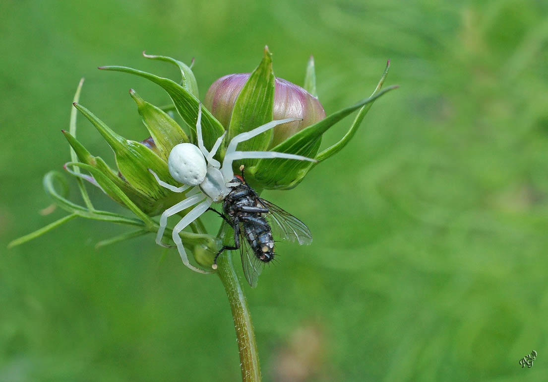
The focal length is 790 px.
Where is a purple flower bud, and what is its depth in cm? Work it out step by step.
Location: (282, 105)
Edge pixels: (207, 94), (325, 114)
Size in pixels = sqrt((325 - 207)^2 + (114 - 94)^2) = 120 px
Physical size: about 1.3 cm
Depth = focal length * physical size / size in pixels = 790 * 1.3 / 120 = 8.6 cm
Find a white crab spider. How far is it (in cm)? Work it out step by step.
Location: (208, 176)
Edge pixels: (156, 242), (286, 118)
Size in pixels = sqrt((286 - 156)^2 + (242 - 118)^2) = 180 px
Physical size: about 1.9 cm
Depth = focal length * physical size / size in pixels = 790 * 1.9 / 180 = 8.3 cm
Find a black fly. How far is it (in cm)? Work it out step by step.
Location: (257, 226)
Edge pixels: (232, 179), (273, 257)
Size in pixels = sqrt((273 - 232)^2 + (257 - 179)^2) = 88 px
Physical size: about 1.1 cm
Depth = focal length * physical size / size in pixels = 790 * 1.1 / 88 = 9.9 cm
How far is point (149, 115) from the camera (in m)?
0.083
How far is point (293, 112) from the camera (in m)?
0.083
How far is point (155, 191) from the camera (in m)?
0.084
